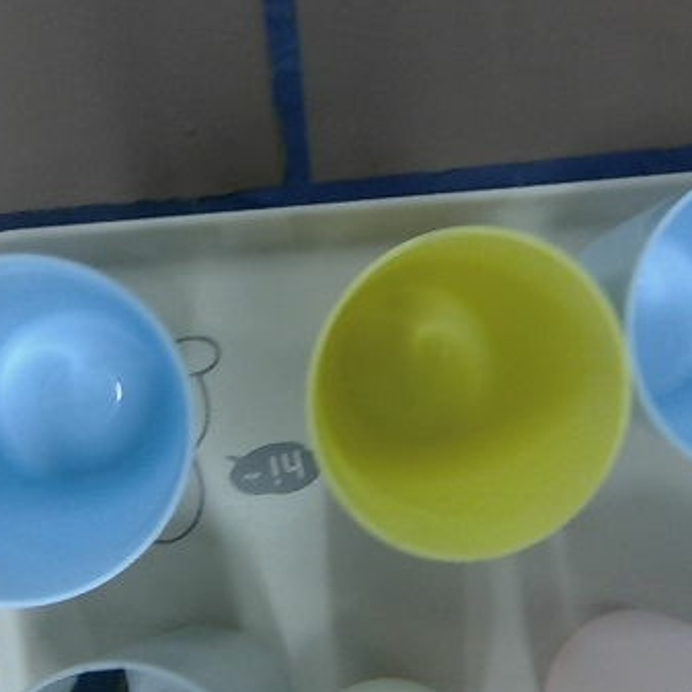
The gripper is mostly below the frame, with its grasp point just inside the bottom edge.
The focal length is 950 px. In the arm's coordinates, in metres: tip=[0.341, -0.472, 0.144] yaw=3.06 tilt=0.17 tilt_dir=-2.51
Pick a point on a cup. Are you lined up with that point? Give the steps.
Cup: pixel (471, 397)
Where the gripper would land: (331, 529)
Error right in the picture ~ 0.042 m
Error up in the picture ~ 0.041 m
Picture right, in the arm's axes = (cos(yaw), sin(yaw)) = (cos(3.06), sin(3.06)) = (-0.997, 0.082)
Picture up, in the arm's axes = (-sin(yaw), cos(yaw)) = (-0.082, -0.997)
Move = error right * picture right + error up * picture up = 0.042 * (-0.997, 0.082) + 0.041 * (-0.082, -0.997) = (-0.045, -0.037) m
Target = tip + move = (0.341, -0.472) + (-0.045, -0.037) = (0.296, -0.509) m
Distance to move = sqrt((-0.045)**2 + (-0.037)**2) = 0.058 m
Lined up (within 0.02 m)? 0.058 >= 0.02, so no
